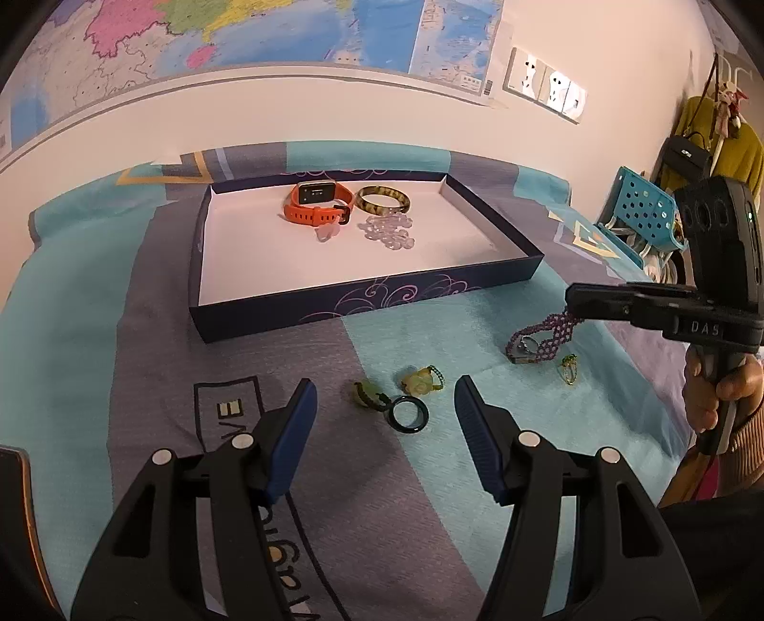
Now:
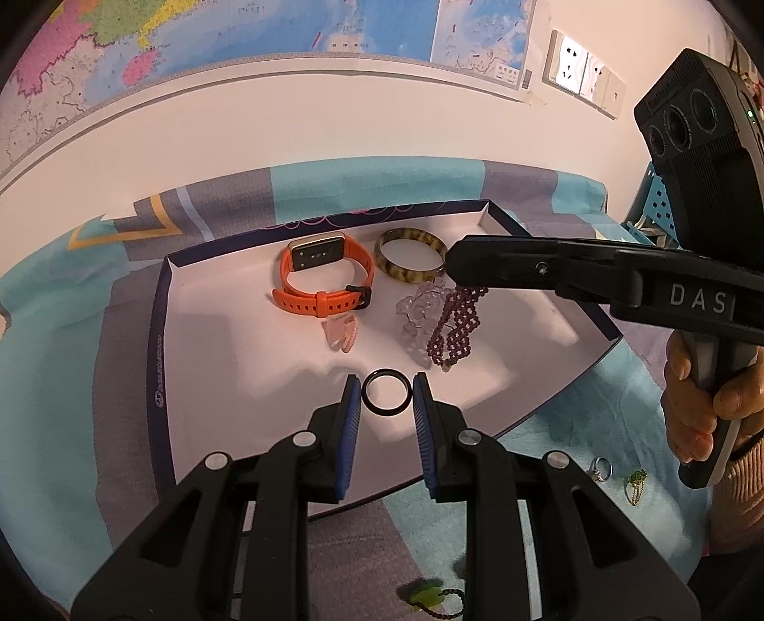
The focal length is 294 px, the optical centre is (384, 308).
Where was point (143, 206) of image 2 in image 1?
[188, 158]
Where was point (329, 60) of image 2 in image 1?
[335, 69]
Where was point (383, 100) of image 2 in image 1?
[372, 100]
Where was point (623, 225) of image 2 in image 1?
[596, 225]
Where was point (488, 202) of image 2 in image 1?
[446, 175]
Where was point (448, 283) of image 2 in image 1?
[405, 215]
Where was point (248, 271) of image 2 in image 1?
[264, 203]
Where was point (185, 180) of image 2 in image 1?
[223, 144]
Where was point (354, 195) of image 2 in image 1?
[346, 167]
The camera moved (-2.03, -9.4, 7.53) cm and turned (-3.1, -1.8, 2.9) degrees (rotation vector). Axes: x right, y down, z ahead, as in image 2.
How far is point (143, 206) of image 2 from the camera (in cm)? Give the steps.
Match in image 1: (188, 158)
Lens distortion: too large to triangulate
Depth ≈ 19.4 cm
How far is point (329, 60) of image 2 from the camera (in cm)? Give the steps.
Match in image 1: (335, 69)
Lens distortion: too large to triangulate
Depth ≈ 19.1 cm
